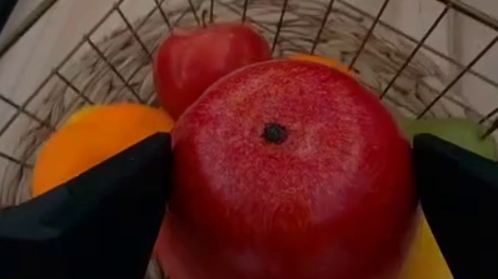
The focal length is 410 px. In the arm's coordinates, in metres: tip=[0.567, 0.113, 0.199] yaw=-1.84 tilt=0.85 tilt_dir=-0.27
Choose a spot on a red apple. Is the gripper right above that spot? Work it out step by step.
Red apple: pixel (288, 184)
Where the gripper would land: (299, 155)
Gap right in the picture ≈ -0.004 m
Gap up in the picture ≈ -0.012 m
Picture right, in the arm's axes = (cos(yaw), sin(yaw)) = (cos(-1.84), sin(-1.84)) = (-0.266, -0.964)
Picture up, in the arm's axes = (-sin(yaw), cos(yaw)) = (0.964, -0.266)
Move = gap right * picture right + gap up * picture up = -0.004 * (-0.266, -0.964) + (-0.012) * (0.964, -0.266) = (-0.011, 0.007) m
Target = tip + move = (0.567, 0.113) + (-0.011, 0.007) = (0.556, 0.120) m
Length of the move = sqrt((-0.011)^2 + 0.007^2) = 0.013 m
Lined up (within 0.02 m)? 0.013 < 0.02, so yes
